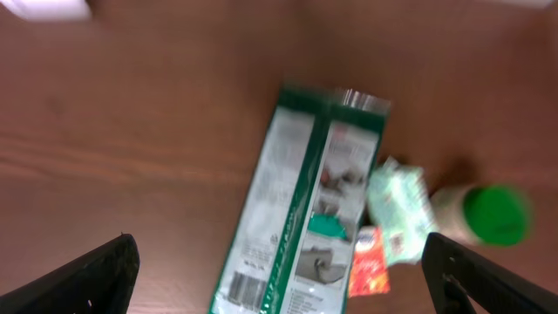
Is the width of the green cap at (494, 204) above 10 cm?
nope
